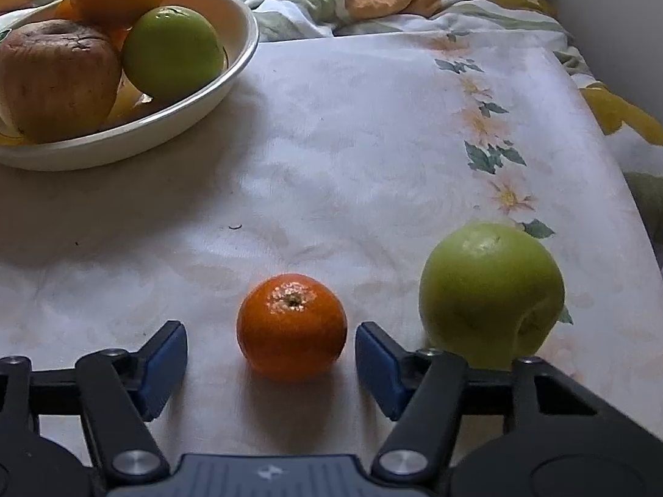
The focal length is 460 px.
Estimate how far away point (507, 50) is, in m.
0.294
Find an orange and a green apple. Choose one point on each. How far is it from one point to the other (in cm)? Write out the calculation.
Orange: at (290, 320), depth ≈ 13.7 cm
Green apple: at (490, 281), depth ≈ 12.7 cm
Difference in the image plane ≈ 6.2 cm
Depth difference = 13.7 - 12.7 = 1.0 cm
Distance = √(difference in the image plane² + depth difference²) = √(6.2² + 1.0²) = 6.3 cm
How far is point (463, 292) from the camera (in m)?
0.131
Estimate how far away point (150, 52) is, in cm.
20.9
